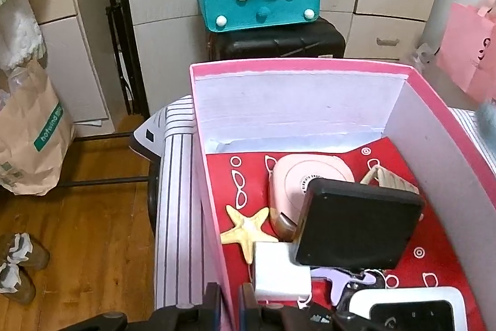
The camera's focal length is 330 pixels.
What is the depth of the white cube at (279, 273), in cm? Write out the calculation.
Actual size ≈ 4.2 cm
Edge pixels: (252, 271), (311, 276)
Size in pixels = √((311 − 252)² + (276 − 271)²) = 59 px
Distance from the camera = focal length × actual size / size in pixels = 330 × 4.2 / 59 = 23.5 cm
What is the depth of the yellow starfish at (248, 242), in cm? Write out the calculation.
Actual size ≈ 3.8 cm
Edge pixels: (247, 263), (250, 216)
Size in pixels = √((250 − 247)² + (263 − 216)²) = 47 px
Distance from the camera = focal length × actual size / size in pixels = 330 × 3.8 / 47 = 26.7 cm
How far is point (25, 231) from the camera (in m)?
1.029
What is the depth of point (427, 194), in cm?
26.4
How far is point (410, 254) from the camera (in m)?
0.243
